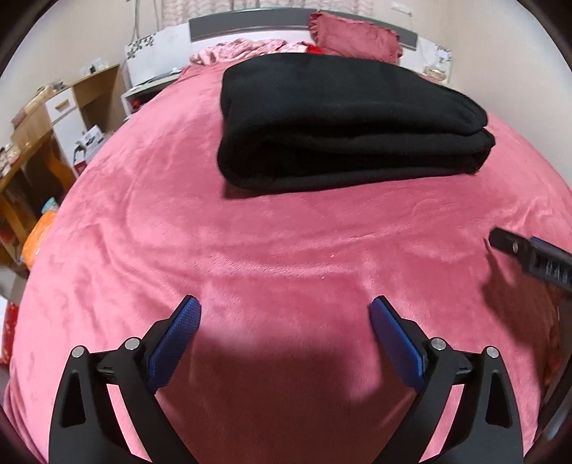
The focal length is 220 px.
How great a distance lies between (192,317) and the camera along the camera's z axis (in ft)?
0.32

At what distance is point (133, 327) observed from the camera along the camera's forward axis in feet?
0.32

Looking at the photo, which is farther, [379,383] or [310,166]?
[310,166]

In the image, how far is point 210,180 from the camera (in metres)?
0.17

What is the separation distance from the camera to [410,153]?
0.15m

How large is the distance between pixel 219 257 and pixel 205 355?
0.190 feet

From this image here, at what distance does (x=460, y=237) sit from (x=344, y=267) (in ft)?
0.34

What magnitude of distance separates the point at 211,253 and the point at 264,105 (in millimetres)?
101

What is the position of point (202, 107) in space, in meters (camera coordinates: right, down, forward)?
(-0.135, -0.211, 0.293)

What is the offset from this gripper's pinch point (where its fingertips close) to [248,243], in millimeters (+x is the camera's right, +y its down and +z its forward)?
(-22, -32, 2)

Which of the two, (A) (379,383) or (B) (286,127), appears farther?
(B) (286,127)

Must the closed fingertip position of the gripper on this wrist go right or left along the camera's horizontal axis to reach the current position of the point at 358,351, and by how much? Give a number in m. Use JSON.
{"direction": "right", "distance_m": 0.035}

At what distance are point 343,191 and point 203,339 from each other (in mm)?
133

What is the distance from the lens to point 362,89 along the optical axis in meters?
0.15

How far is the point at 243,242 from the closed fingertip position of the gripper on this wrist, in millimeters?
42

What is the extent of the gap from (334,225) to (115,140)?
41.1cm

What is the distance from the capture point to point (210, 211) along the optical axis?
14.8 centimetres

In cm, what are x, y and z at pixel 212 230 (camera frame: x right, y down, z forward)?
(-4.8, -0.5, 13.8)

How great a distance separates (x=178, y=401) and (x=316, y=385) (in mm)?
68

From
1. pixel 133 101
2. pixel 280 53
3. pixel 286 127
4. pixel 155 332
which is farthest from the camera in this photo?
pixel 133 101

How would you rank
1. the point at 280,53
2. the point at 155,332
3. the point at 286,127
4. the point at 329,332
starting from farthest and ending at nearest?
1. the point at 280,53
2. the point at 286,127
3. the point at 329,332
4. the point at 155,332

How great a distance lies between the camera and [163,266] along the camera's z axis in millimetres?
124

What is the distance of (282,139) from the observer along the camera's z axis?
0.411 feet

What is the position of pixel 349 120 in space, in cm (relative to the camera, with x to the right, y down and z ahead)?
(4.1, -7.7, 12.5)

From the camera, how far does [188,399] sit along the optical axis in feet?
0.26

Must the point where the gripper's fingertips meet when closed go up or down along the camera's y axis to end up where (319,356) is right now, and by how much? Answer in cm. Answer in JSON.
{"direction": "down", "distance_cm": 2.1}

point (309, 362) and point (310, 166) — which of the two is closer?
point (309, 362)
